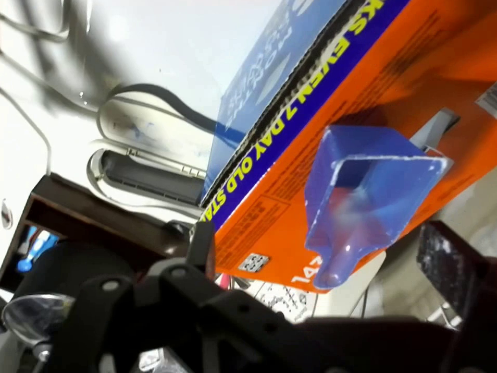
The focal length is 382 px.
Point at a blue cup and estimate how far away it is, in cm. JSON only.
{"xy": [365, 196], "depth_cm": 26.2}
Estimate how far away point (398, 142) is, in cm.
21.4
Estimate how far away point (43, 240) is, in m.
0.725
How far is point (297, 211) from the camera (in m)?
0.278
